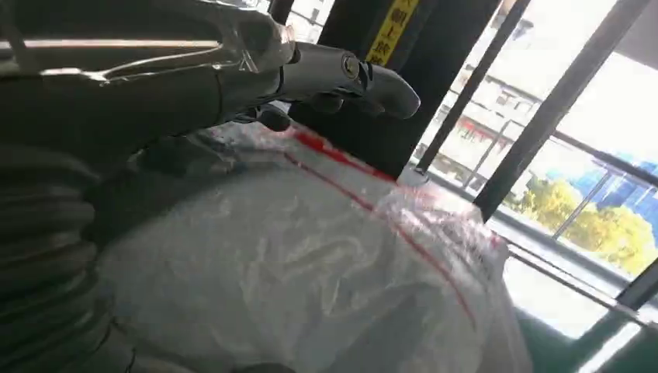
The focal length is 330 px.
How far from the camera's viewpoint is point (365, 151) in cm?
33.6

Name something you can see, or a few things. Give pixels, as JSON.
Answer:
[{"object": "parcel", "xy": [310, 265]}]
